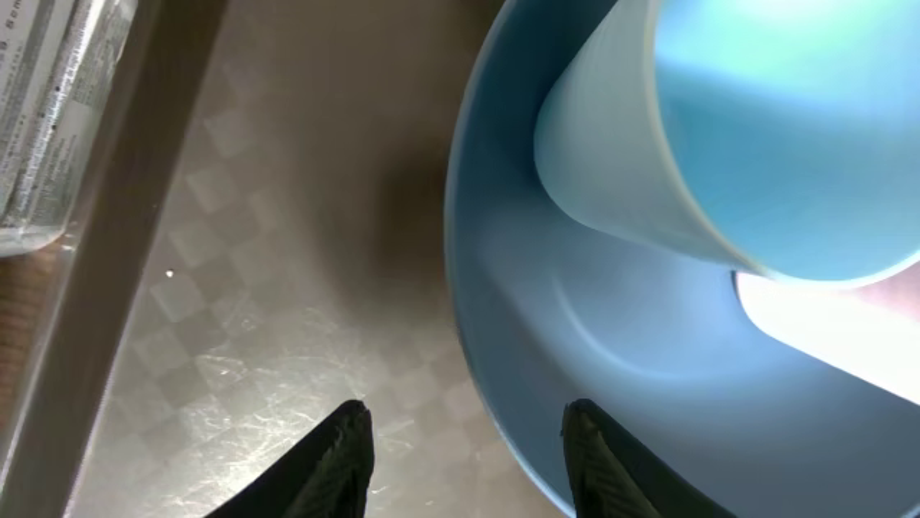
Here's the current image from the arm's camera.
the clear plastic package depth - 10.7 cm.
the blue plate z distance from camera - 16.0 cm.
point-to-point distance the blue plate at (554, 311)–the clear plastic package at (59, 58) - 15.0 cm.
